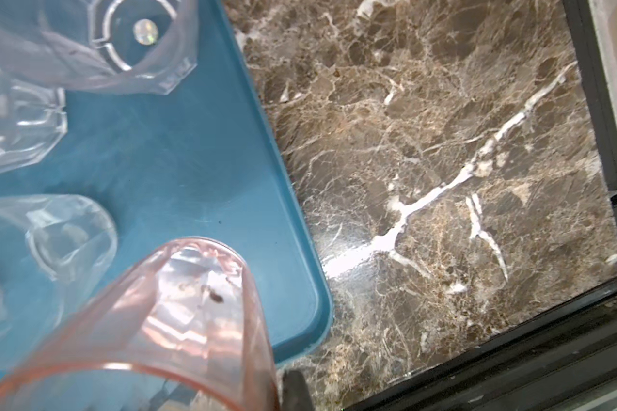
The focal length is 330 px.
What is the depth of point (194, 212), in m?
0.222
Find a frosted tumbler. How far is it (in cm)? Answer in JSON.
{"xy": [79, 6], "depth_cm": 19.6}
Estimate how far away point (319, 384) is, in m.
0.259
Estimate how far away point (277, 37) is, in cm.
20.9
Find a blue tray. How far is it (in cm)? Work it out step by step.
Location: (176, 160)
Edge pixels: (109, 95), (331, 300)
Apparent size = √((331 − 109)² + (300 − 95)²) = 302 px
Real size ≈ 19.5 cm
Distance = focal length × real size ÷ apparent size = 330 × 19.5 ÷ 302 = 21.3 cm
